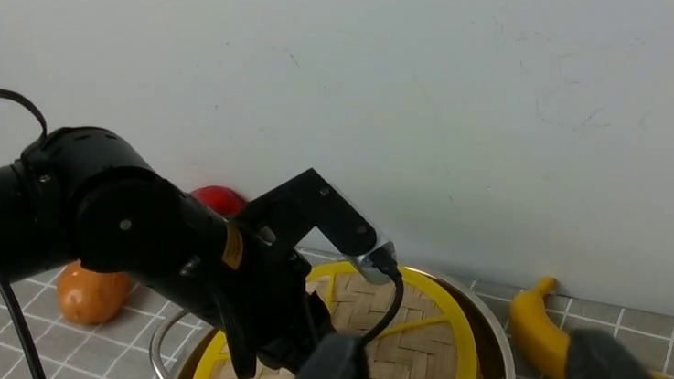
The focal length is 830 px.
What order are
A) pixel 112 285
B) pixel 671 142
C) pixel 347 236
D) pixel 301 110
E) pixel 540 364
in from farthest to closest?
1. pixel 112 285
2. pixel 301 110
3. pixel 540 364
4. pixel 671 142
5. pixel 347 236

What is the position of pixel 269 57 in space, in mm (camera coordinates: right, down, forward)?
(-58, -115, 729)

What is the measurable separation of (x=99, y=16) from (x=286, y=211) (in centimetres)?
35.6

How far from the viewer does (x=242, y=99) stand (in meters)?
0.780

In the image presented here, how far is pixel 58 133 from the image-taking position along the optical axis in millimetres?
462

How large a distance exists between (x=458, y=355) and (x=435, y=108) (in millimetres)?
205

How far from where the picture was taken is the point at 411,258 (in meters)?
0.835

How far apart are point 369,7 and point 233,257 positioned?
257mm

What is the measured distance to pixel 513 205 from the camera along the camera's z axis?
0.723 metres

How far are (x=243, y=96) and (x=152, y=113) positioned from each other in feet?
0.397

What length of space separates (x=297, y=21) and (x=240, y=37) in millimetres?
64

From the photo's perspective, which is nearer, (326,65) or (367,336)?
(367,336)

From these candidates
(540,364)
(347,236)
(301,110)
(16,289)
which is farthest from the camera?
(16,289)

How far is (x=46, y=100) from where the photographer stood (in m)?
0.911

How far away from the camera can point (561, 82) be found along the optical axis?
24.27 inches

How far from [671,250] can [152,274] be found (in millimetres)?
443

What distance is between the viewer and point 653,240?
2.226ft

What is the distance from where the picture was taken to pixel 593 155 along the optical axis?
2.127 ft

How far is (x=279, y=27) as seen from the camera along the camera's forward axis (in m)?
0.702

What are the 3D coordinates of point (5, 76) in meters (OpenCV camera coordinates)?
(-0.341, -0.118, 0.911)

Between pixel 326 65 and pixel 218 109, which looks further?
pixel 218 109

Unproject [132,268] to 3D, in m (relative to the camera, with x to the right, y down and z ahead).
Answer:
(-0.103, 0.040, 0.437)

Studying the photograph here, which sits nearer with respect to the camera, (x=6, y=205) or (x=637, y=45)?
(x=6, y=205)
